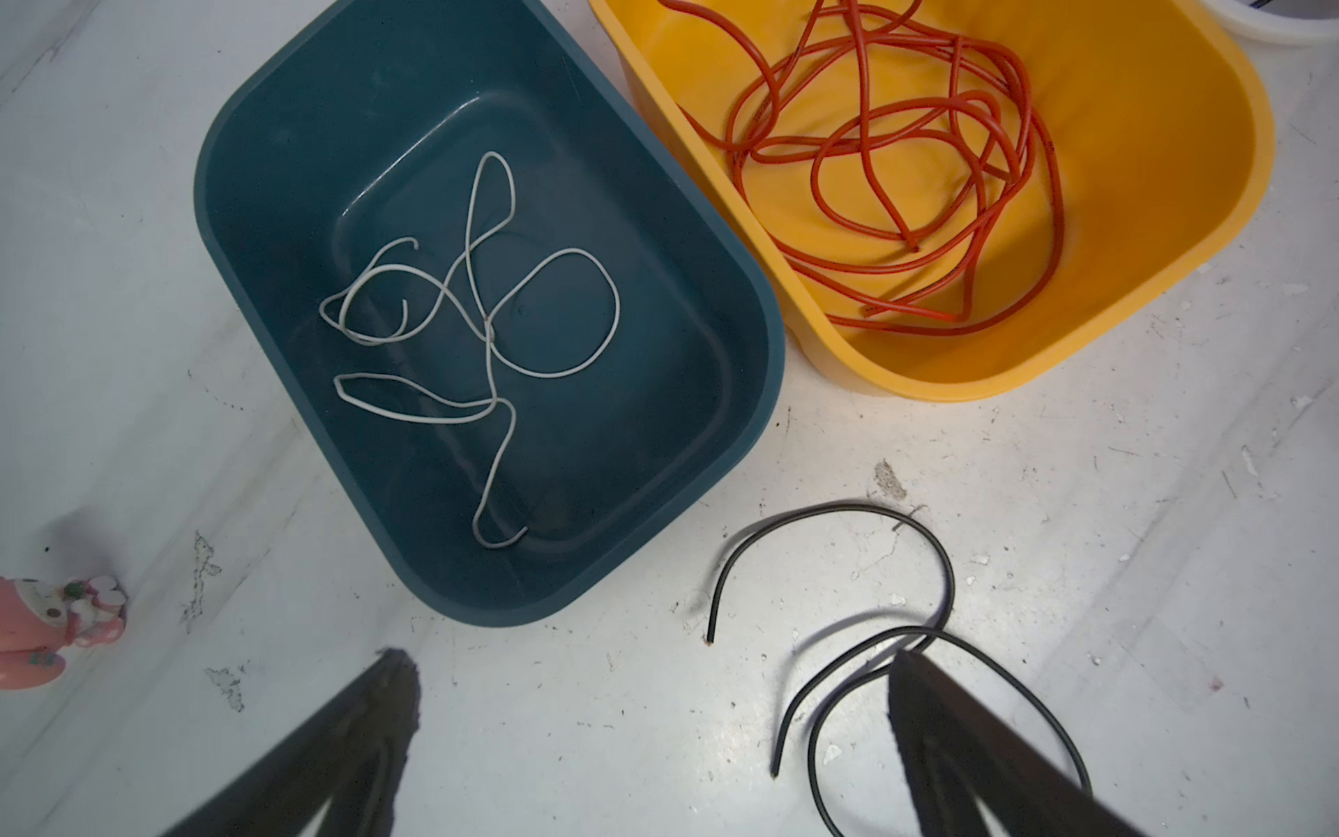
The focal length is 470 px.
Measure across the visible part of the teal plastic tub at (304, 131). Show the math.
Physical size ≈ 24.5 cm
Edge pixels: (279, 51), (665, 527)
Size in the image = √((665 - 279)² + (527 - 51)²) = 613 px
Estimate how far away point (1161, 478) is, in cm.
20.1
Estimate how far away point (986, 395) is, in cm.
15.2
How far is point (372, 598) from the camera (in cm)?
23.5
